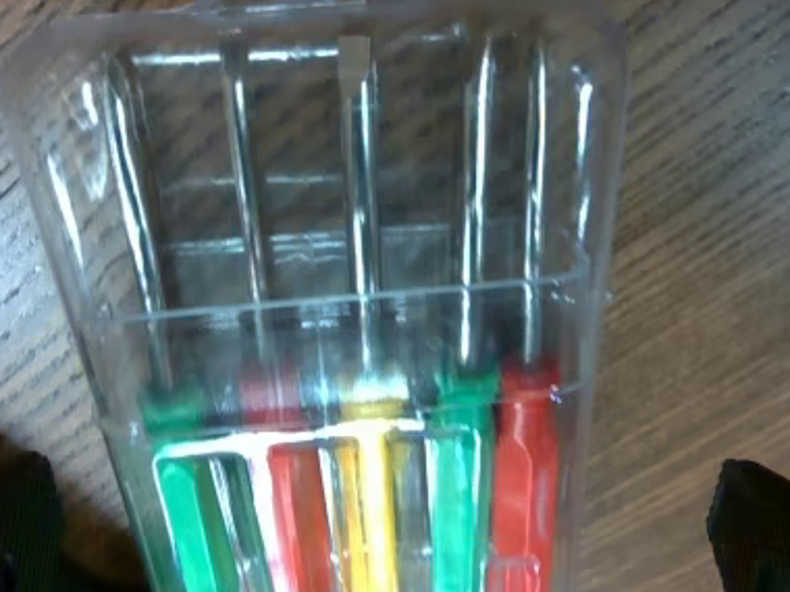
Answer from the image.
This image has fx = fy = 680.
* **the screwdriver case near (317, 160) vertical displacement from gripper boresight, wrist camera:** 41 millimeters up.
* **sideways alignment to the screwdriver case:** 10 millimeters to the left.
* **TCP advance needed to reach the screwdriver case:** 23 millimeters.
